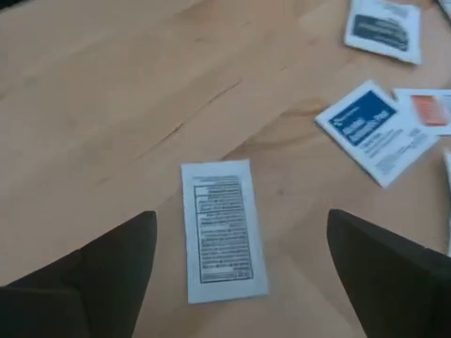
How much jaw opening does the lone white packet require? Maybe 32 millimetres.
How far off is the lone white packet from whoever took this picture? 132 millimetres, roughly.
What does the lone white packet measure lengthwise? It's 61 millimetres long.
